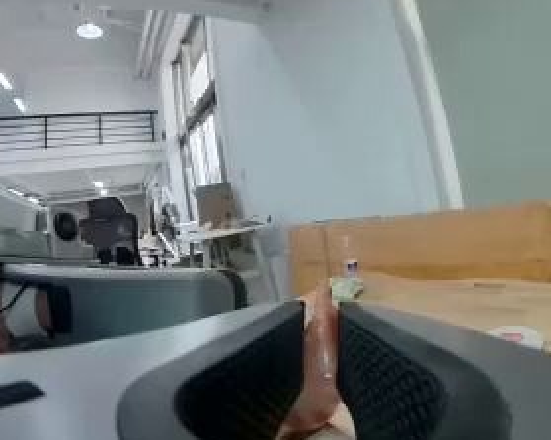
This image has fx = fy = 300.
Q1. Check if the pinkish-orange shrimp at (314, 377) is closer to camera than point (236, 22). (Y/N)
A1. Y.

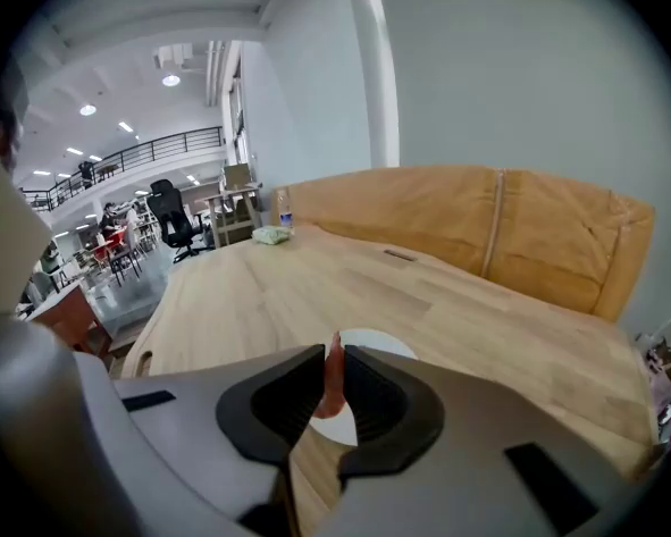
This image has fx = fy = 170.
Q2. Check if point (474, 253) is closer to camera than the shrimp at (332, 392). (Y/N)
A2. N.

